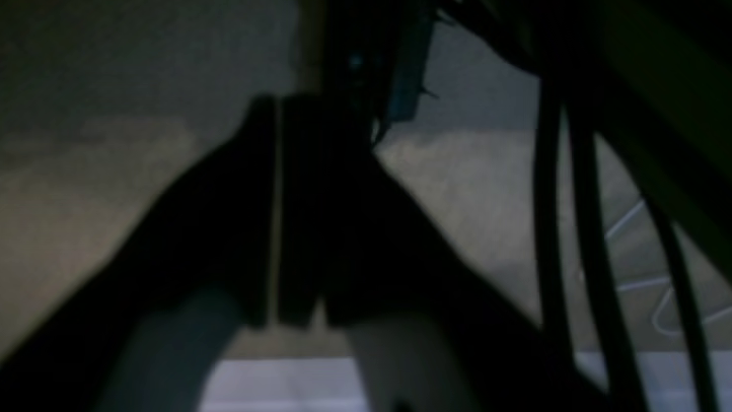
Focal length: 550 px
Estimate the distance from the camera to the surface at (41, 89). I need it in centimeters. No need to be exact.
52 centimeters
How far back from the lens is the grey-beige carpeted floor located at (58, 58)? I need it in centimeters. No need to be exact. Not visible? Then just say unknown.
51 centimeters
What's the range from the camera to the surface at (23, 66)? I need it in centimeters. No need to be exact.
51 centimeters
